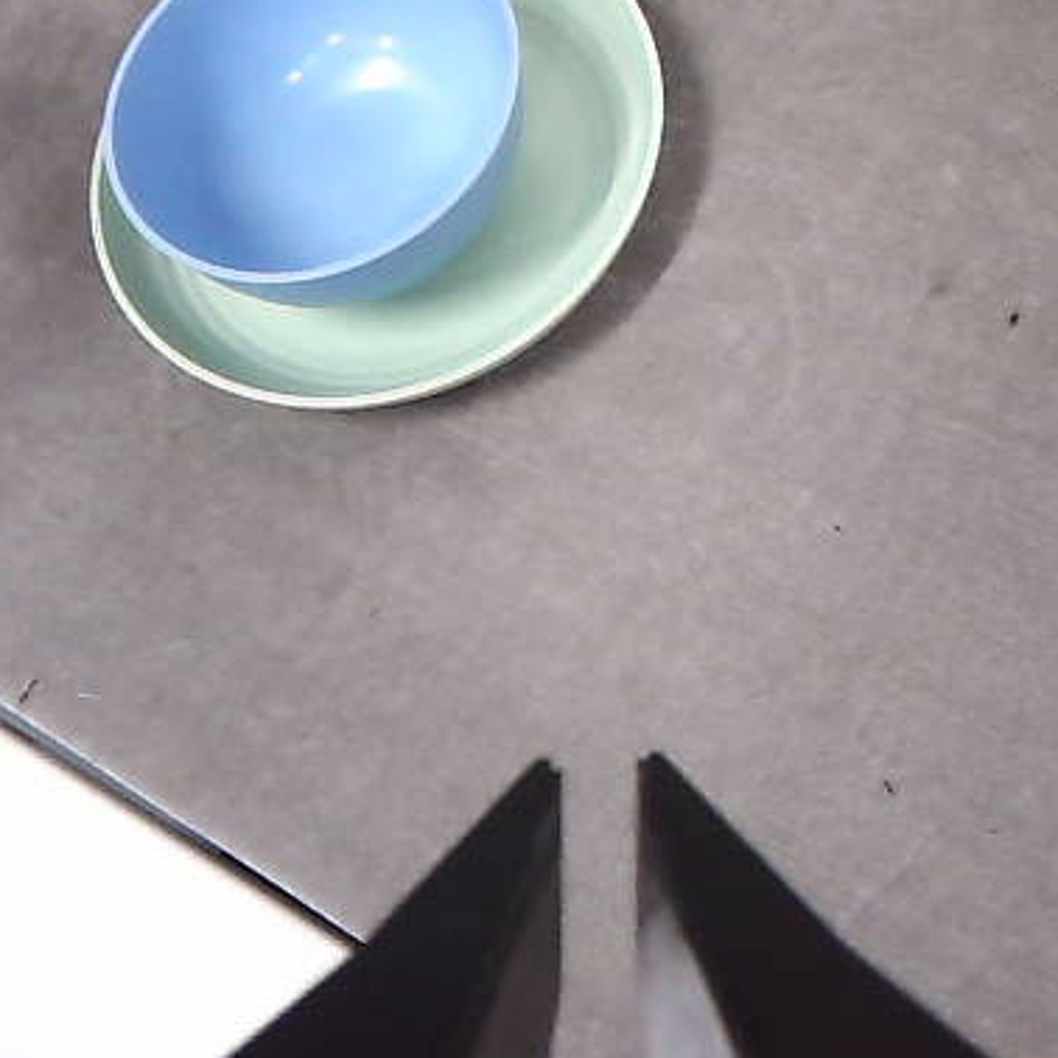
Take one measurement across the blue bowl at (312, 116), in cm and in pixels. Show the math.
Actual span ≈ 13.1 cm
Opposite edges: (107, 109), (519, 109)
Span in the image = 519 - 107 = 412 px
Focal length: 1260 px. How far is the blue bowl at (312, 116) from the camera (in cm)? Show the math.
Depth = focal length * actual span / span in the image = 1260 * 13.1 / 412 = 40.1 cm
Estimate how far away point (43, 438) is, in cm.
43.2
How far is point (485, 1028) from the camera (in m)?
0.08
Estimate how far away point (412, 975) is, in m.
0.08
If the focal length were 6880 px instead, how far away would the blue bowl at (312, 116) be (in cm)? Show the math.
Depth = focal length * actual span / span in the image = 6880 * 13.1 / 412 = 218.8 cm
